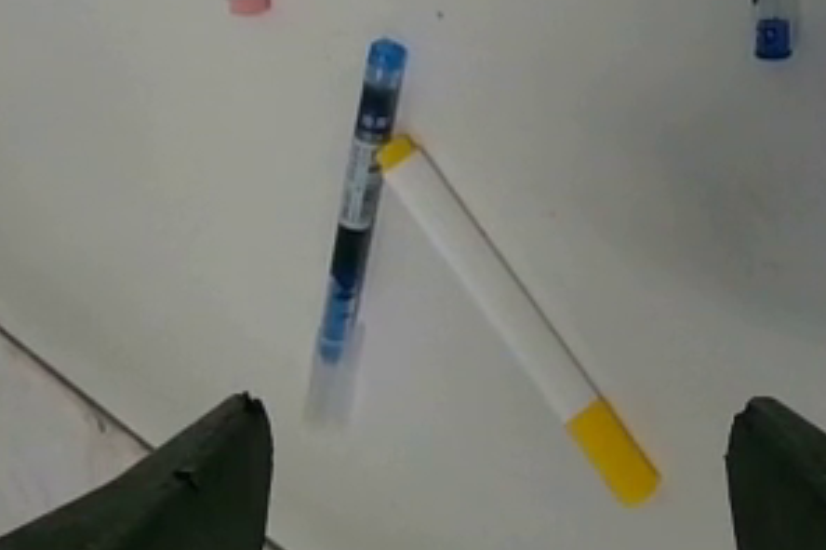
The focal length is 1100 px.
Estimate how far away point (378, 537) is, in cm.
39.0
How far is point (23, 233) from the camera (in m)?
0.449
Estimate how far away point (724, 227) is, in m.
0.266
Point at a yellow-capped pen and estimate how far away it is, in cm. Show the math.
Position in the image: (408, 174)
Edge pixels: (386, 146), (649, 496)
Span in pixels = sqrt((649 - 386)^2 + (496 - 146)^2) = 438 px
Actual span: about 12.2 cm
Depth = focal length * actual span / span in pixels = 1100 * 12.2 / 438 = 30.6 cm
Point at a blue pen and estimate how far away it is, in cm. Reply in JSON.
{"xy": [383, 65], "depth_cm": 29.9}
